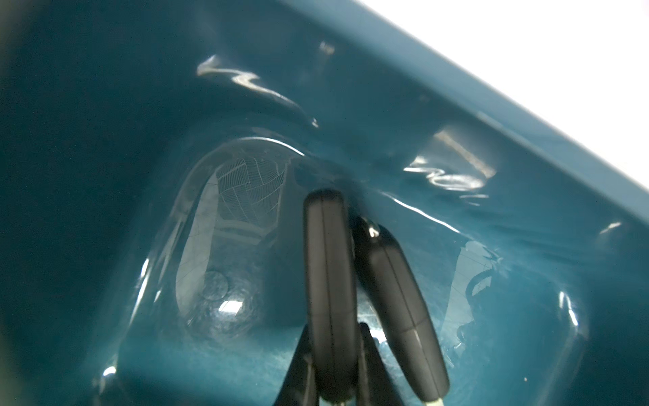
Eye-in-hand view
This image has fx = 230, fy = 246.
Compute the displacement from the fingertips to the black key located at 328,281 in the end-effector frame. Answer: Left by 2 millimeters, up by 40 millimeters, back by 14 millimeters.
